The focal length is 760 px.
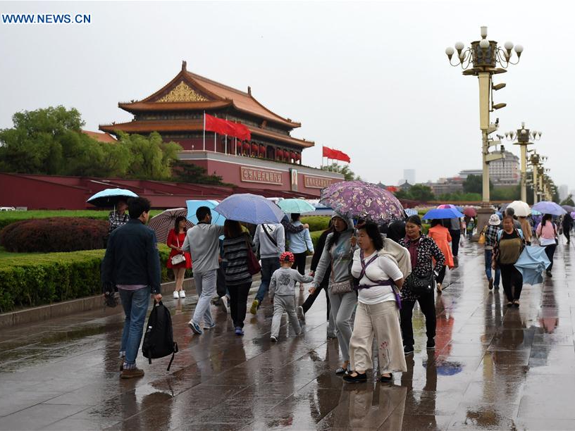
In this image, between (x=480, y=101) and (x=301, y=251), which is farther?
(x=480, y=101)

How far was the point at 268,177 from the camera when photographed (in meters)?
56.3

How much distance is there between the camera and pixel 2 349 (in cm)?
795

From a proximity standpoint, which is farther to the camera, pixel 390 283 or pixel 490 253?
pixel 490 253

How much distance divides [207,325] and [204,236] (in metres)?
1.18

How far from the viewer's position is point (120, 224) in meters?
10.6

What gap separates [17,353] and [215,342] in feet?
6.64

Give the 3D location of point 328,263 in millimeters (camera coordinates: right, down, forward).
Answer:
(379, 445, 7066)

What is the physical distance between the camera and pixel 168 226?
15239 millimetres

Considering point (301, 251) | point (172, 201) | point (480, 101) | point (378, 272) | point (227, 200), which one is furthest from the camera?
point (172, 201)

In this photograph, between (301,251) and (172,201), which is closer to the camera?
(301,251)

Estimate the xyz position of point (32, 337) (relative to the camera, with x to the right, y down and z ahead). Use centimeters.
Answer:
(-292, 140, 870)

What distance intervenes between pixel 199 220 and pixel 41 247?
11.2m

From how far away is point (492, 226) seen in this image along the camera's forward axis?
1296 centimetres

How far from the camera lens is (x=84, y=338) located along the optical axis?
8.61 meters

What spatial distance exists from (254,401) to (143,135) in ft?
168

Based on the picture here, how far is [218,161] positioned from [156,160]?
729cm

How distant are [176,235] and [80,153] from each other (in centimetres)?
2676

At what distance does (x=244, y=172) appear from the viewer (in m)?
53.0

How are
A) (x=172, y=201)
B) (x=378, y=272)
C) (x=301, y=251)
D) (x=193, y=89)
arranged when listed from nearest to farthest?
(x=378, y=272)
(x=301, y=251)
(x=172, y=201)
(x=193, y=89)

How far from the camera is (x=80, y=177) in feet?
107

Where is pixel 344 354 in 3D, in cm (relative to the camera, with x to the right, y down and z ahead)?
(51, 124, 674)

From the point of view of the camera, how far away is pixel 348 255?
22.4ft
